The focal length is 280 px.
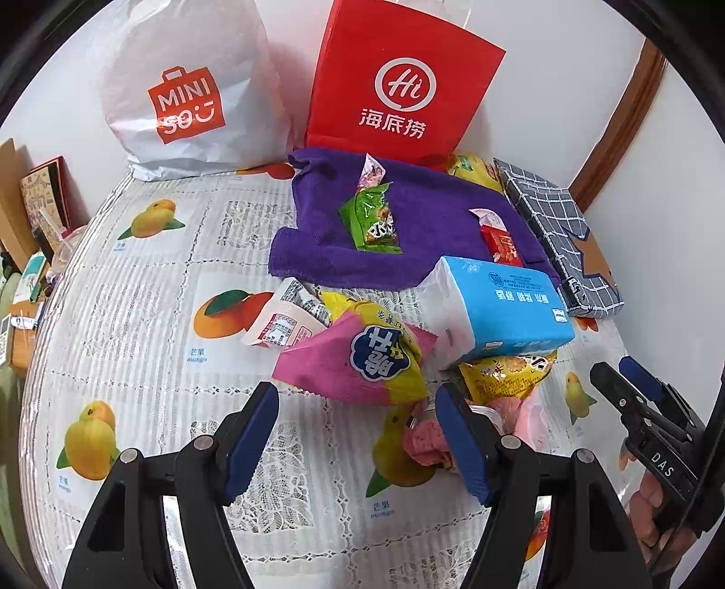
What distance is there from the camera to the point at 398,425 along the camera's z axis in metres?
0.20

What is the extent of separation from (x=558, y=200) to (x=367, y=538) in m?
0.66

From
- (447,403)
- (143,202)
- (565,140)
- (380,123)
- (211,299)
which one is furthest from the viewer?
(565,140)

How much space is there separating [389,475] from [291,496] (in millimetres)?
68

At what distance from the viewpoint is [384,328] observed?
15.7 centimetres

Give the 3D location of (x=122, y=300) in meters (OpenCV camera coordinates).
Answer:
(-0.212, -0.013, 0.185)

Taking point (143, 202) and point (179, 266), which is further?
point (143, 202)

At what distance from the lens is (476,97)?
0.28m

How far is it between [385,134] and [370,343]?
0.33 m

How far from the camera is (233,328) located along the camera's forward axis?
20.3cm

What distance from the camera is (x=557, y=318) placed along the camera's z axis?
0.743 feet

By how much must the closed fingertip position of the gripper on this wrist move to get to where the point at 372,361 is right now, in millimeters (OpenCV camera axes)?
(9, -8, 30)

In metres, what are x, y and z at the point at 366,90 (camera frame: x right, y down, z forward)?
(0.012, -0.293, 0.276)

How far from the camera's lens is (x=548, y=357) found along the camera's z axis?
0.19 m

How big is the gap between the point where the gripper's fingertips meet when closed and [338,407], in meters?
0.07

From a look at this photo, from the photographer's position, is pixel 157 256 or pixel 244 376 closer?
pixel 244 376

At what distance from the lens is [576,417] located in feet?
0.78

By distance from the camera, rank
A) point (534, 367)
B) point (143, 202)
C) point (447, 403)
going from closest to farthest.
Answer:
point (447, 403) → point (534, 367) → point (143, 202)

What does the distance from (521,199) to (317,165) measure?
1.123 ft

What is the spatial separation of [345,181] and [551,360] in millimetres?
319

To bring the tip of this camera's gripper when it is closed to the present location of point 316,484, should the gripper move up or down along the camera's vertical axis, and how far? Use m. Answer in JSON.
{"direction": "down", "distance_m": 0.076}

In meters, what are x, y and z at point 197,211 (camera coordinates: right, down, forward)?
(-0.180, -0.117, 0.261)

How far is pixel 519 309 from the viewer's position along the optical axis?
214mm

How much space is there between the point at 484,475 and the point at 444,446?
10.4 centimetres

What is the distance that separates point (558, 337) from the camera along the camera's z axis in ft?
0.72

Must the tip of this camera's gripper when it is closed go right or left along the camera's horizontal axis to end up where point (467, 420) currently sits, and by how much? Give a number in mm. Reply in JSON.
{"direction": "right", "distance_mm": 38}

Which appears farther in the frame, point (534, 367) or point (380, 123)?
point (380, 123)
